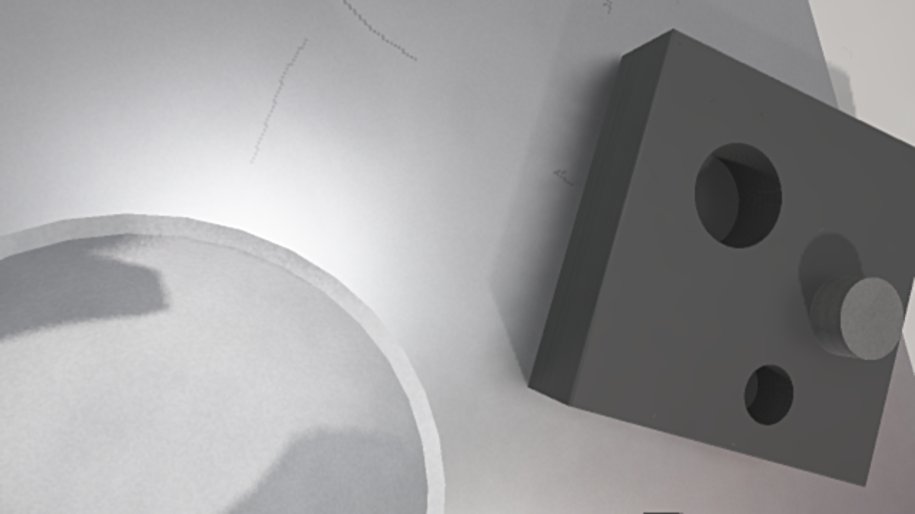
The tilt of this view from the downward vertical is 18°.
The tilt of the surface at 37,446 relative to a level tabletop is 0°.
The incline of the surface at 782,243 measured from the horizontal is 0°.
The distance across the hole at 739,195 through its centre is 1 inch.
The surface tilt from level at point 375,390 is 61°.
